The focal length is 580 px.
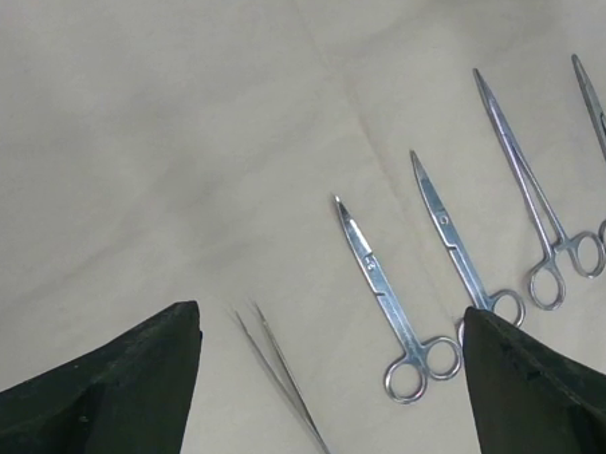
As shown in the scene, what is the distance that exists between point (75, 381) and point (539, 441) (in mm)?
75

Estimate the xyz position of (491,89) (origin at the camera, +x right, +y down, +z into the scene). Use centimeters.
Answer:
(11.8, -8.6, 35.8)

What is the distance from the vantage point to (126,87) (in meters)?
0.305

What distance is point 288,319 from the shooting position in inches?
13.04

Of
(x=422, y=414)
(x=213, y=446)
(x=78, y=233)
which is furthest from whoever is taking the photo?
(x=422, y=414)

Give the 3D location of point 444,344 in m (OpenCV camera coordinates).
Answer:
(0.089, 0.074, 0.357)

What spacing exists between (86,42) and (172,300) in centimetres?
13.9

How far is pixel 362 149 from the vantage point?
1.111 feet

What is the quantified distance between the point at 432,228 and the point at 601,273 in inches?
5.28

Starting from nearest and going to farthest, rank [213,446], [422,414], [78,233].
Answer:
[78,233]
[213,446]
[422,414]

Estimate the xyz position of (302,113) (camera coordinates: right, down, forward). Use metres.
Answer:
(0.000, -0.064, 0.329)

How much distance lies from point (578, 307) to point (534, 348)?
1.029 feet

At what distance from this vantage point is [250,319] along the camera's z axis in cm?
32.6

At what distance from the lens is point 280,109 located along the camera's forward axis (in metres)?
0.326

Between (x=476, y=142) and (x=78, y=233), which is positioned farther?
(x=476, y=142)

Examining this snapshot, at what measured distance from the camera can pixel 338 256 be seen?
33.8 centimetres

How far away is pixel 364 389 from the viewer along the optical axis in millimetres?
345

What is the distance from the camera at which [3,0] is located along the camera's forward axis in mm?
290

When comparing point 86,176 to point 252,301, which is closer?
point 86,176

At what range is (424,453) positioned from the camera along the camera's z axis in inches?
14.01

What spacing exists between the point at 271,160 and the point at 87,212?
10.0 centimetres

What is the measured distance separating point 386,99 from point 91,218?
0.579 ft

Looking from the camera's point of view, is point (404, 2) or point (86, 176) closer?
point (86, 176)
